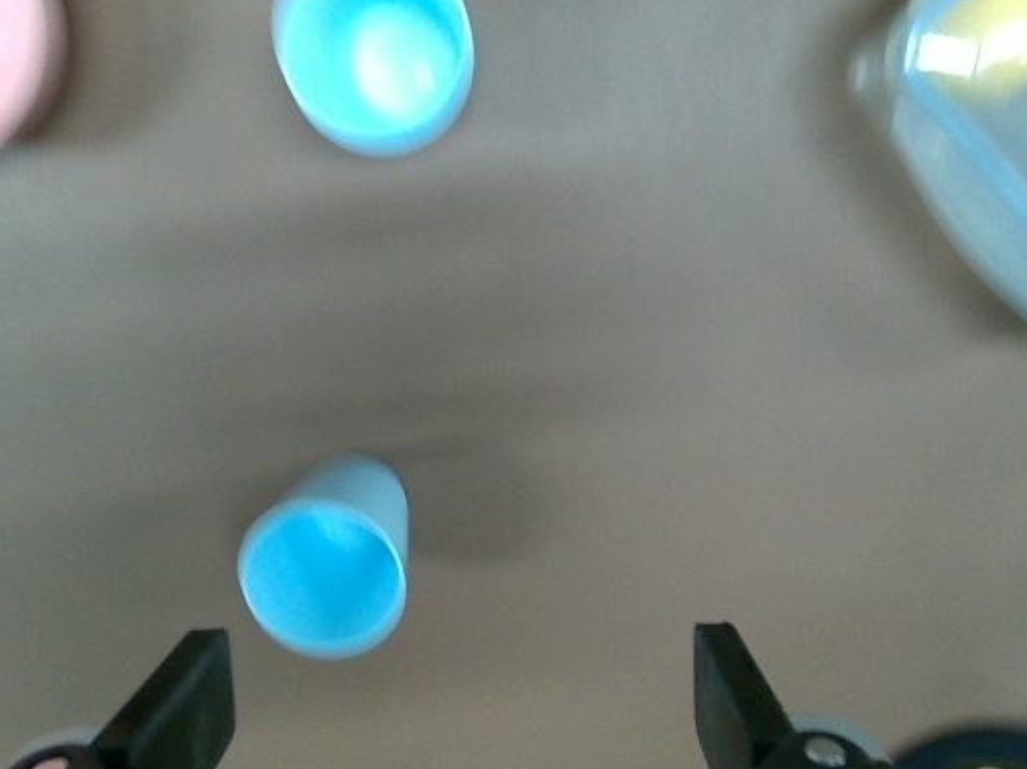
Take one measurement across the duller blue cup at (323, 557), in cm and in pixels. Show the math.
Actual size ~ 9.3 cm
Edge pixels: (323, 466), (323, 658)
Apparent size = 658 - 466 = 192 px
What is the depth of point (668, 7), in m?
0.372
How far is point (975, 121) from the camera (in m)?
0.327
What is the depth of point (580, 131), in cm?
38.8
